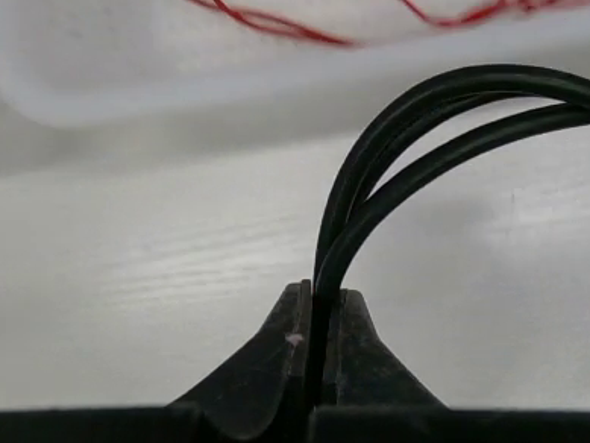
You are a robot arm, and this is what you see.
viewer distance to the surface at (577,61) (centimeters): 30.9
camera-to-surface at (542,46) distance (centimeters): 31.0
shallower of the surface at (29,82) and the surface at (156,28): surface at (29,82)
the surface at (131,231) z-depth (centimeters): 33.9
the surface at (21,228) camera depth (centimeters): 34.7
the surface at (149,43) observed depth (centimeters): 33.4
